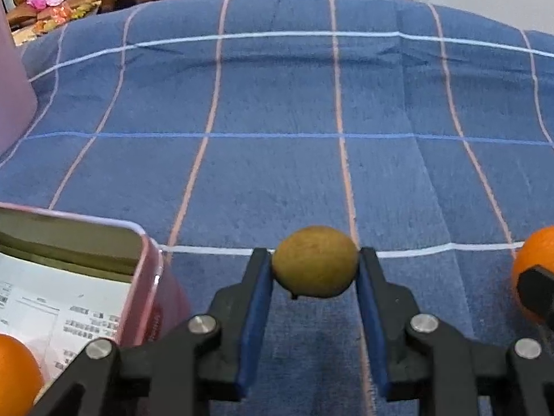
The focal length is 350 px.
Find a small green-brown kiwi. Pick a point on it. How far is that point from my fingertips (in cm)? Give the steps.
Where the fingertips would meet: pixel (312, 260), depth ≈ 13.1 cm
Small green-brown kiwi: pixel (315, 261), depth ≈ 10.6 cm
Ahead = object depth - fingertip depth = 10.6 - 13.1 = -2.5 cm
Right of the fingertips ≈ 0.1 cm
Down from the fingertips ≈ -0.6 cm
Distance = √(ahead² + right² + down²) = √((-2.5)² + 0.1² + (-0.6)²) = 2.6 cm
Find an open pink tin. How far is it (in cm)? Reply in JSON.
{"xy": [141, 271], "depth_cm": 10.0}
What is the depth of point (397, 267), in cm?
15.6
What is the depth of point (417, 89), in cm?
25.1
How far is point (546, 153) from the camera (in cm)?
22.6
